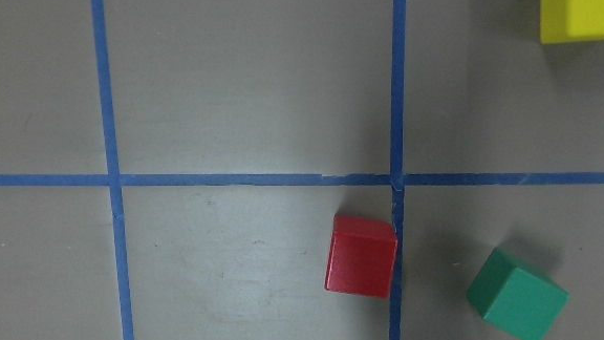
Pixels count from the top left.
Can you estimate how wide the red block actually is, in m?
I'd put it at 0.051 m.
